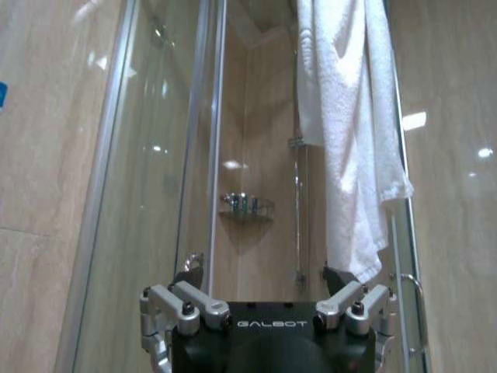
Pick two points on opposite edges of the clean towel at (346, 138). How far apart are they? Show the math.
Physical size: about 20.6 cm
Opposite edges: (311, 144), (396, 131)
Apparent size = sqrt((396 - 311)^2 + (144 - 131)^2) = 86 px
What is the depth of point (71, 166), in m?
0.760
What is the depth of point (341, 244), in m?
0.493
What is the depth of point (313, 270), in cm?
127.6
